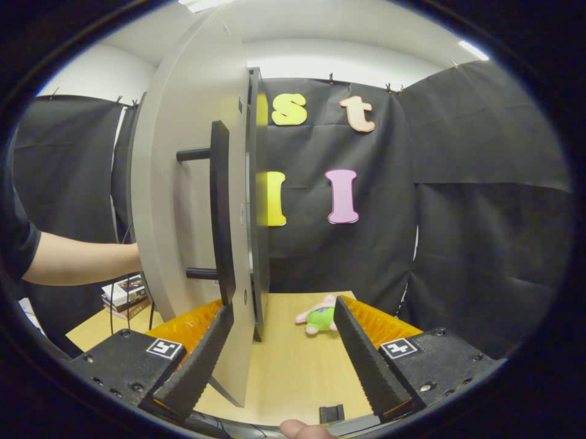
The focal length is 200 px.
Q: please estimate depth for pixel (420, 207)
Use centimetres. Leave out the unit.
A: 92
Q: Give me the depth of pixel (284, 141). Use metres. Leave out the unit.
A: 0.99
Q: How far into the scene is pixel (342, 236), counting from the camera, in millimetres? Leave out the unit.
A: 1000
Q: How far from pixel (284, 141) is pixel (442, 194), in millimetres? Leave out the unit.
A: 894
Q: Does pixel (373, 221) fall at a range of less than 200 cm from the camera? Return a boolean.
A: True
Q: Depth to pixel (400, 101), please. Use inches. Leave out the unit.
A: 35
